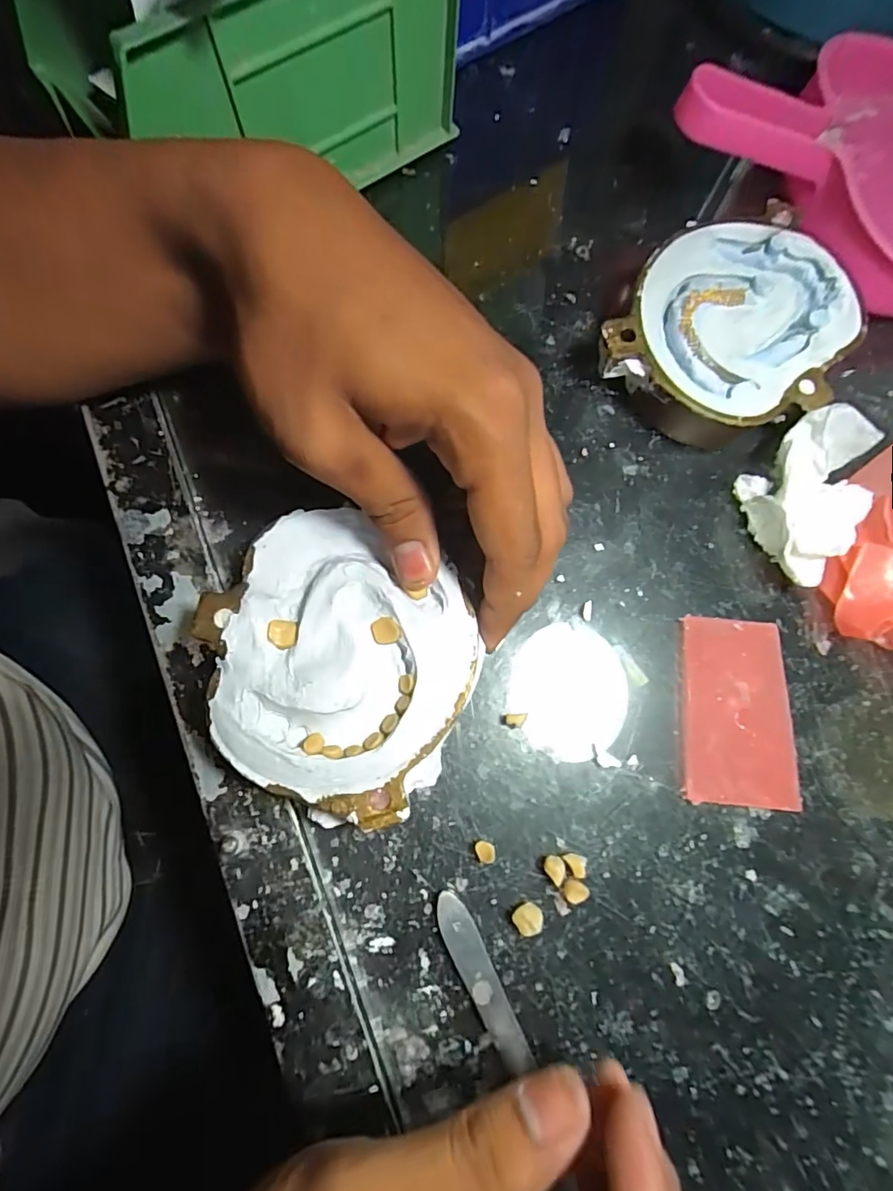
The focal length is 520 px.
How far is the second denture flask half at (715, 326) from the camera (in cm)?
23.7
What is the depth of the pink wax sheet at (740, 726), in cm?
21.6
